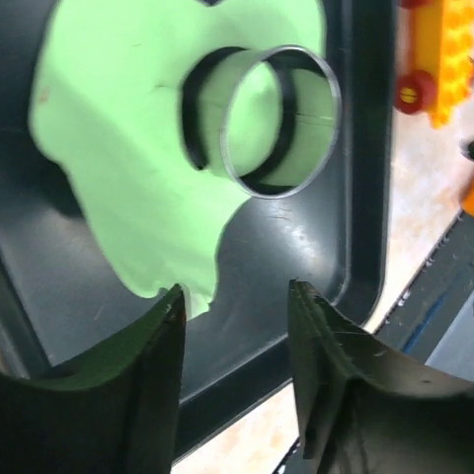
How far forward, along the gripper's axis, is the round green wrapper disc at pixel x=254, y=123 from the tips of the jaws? ~0.111 m
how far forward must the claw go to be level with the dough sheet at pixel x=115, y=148 ~0.069 m
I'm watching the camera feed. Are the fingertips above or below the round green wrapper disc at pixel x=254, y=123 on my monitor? below
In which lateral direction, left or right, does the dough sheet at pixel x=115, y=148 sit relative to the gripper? left
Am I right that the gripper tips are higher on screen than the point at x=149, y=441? yes
